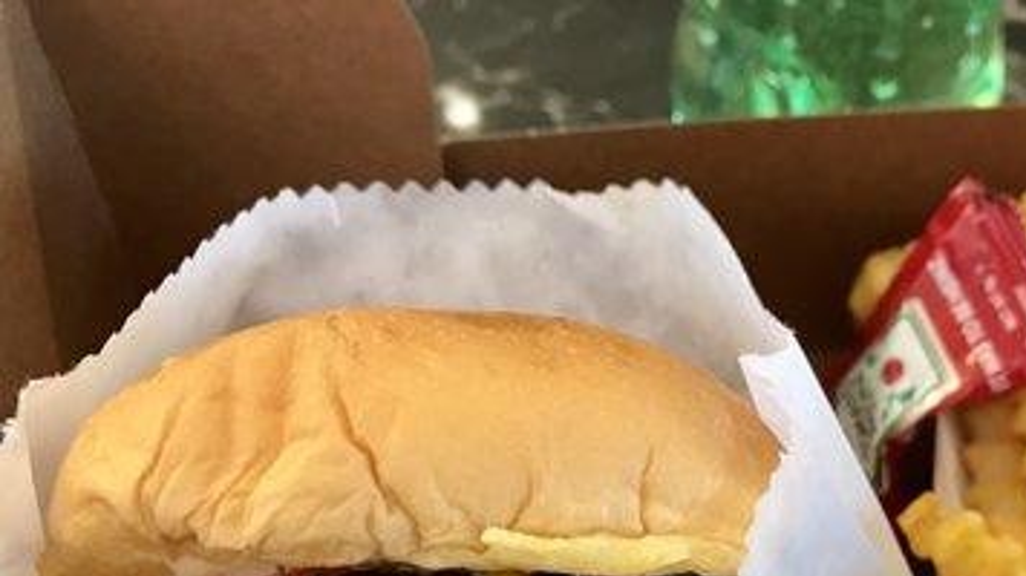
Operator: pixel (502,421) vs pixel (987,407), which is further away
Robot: Pixel (987,407).
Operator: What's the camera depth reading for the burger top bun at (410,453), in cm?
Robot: ~38.0 cm.
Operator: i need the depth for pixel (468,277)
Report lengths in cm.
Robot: ~45.7 cm.
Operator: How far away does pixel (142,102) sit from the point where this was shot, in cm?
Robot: ~48.0 cm.
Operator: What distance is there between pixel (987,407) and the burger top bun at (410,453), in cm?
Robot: ~14.0 cm.
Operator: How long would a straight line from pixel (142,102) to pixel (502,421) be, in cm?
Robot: ~13.4 cm.
